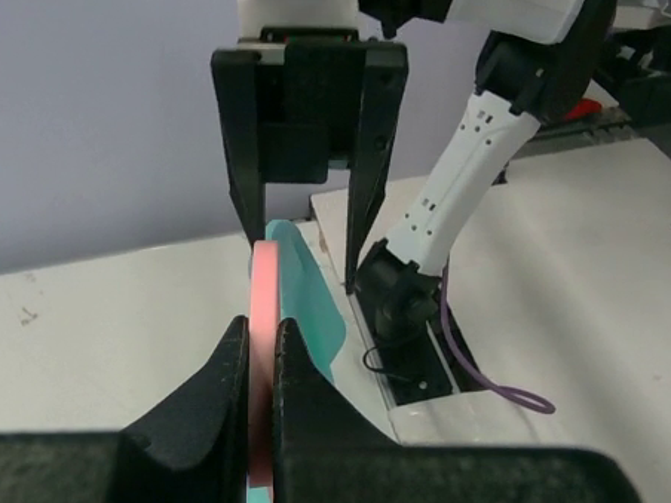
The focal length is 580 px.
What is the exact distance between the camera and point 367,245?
870 mm

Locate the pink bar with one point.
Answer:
(264,288)

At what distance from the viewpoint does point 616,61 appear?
245.7 cm

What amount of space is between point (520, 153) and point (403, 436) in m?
0.590

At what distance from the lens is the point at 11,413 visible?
2.224 ft

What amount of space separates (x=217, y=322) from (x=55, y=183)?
1.050 feet

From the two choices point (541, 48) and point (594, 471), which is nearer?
point (594, 471)

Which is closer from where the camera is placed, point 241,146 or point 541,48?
point 241,146

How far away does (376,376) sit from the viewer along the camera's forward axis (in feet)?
2.367

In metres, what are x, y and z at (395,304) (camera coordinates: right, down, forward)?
(0.065, 0.059, 0.645)

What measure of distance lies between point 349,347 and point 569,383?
10.56 inches

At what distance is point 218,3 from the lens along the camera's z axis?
71.3 cm

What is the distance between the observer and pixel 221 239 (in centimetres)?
89.6

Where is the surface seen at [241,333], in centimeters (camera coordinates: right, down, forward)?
(-2.2, 1.9, 13.2)

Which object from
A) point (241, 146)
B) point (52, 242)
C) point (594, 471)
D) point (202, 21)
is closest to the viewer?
point (594, 471)

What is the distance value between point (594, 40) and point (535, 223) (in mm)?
404

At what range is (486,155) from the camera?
1.949ft

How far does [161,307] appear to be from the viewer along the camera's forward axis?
79.8 cm
